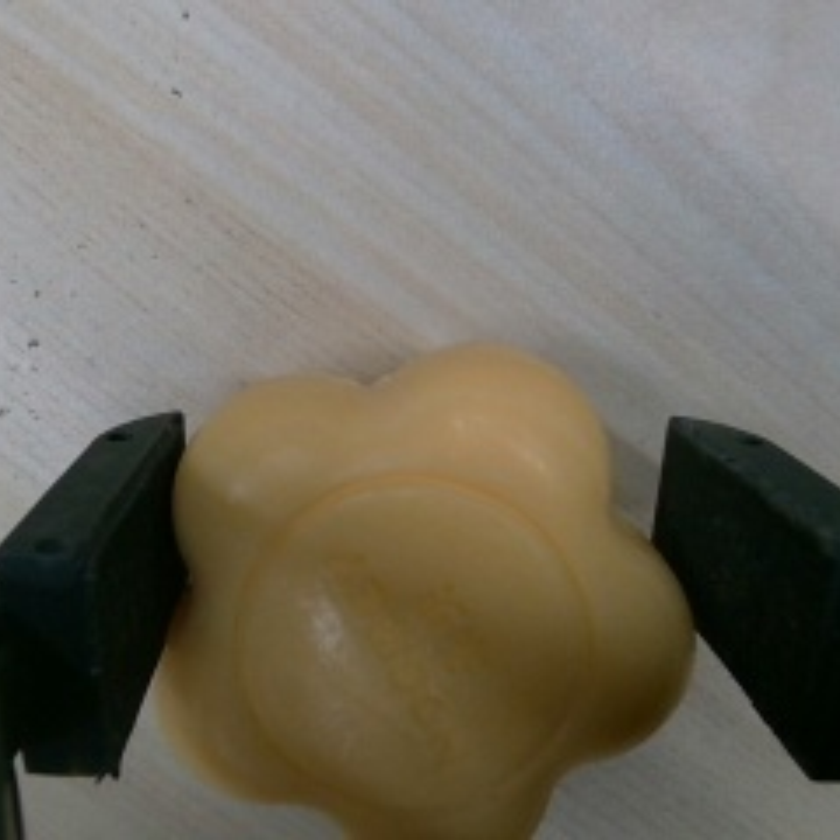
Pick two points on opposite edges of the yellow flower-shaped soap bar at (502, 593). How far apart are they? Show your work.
Actual size ≈ 5.1 cm
Endpoints: (190, 593), (677, 593)
Size in pixels = 677 − 190 = 487 px
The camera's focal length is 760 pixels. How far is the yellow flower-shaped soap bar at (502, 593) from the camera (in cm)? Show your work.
Depth = focal length × actual size ÷ size in pixels = 760 × 5.1 ÷ 487 = 8.0 cm
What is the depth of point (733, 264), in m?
0.109
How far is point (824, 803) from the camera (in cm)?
11.9
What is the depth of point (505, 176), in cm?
10.8
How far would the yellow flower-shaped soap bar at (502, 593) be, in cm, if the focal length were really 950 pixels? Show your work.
Depth = focal length × actual size ÷ size in pixels = 950 × 5.1 ÷ 487 = 9.9 cm
